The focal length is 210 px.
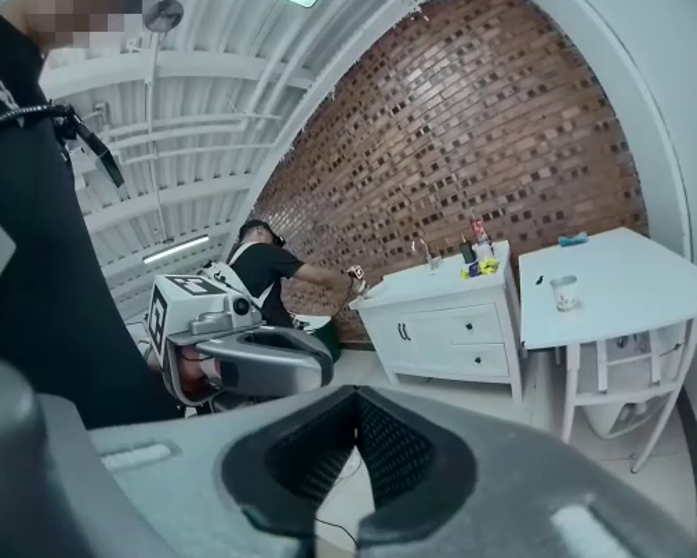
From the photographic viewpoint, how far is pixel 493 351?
35.88 inches

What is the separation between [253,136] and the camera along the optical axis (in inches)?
83.41

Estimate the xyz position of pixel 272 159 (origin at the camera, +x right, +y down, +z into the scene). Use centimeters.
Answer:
(-93.2, -145.3, 229.3)

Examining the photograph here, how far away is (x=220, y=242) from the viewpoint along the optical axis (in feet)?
14.84

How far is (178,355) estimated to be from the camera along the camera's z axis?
0.14m

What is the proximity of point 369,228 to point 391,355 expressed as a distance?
104.3cm

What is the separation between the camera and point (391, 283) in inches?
64.48

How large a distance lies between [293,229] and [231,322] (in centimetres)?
248.8

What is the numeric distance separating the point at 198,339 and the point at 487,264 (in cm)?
108.7

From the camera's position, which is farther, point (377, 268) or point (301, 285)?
point (301, 285)

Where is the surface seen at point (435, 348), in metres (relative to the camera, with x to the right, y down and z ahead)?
(0.520, 0.420, 1.164)

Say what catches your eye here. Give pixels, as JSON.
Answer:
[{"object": "cup", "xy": [563, 290]}]

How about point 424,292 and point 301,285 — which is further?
point 301,285

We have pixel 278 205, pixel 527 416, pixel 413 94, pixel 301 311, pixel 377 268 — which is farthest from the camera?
pixel 301 311

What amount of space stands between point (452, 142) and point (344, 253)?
1.34 meters

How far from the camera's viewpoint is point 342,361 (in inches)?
96.07

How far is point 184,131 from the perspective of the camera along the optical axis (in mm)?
1323

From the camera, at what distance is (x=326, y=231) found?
2127 mm
